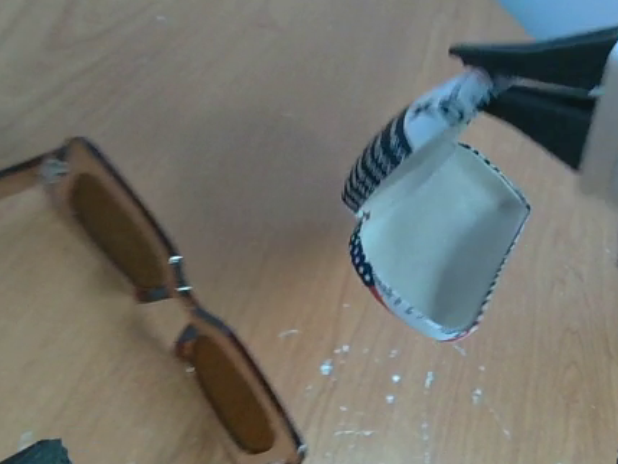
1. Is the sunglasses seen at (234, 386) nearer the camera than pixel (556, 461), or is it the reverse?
The sunglasses seen at (234, 386).
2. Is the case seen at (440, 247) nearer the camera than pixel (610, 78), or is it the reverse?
Pixel (610, 78).
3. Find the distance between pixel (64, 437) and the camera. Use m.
0.198 m.
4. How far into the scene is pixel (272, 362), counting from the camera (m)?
0.258 m.
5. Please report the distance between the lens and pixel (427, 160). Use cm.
19.9 cm.
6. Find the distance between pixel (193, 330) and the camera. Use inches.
8.4 in.
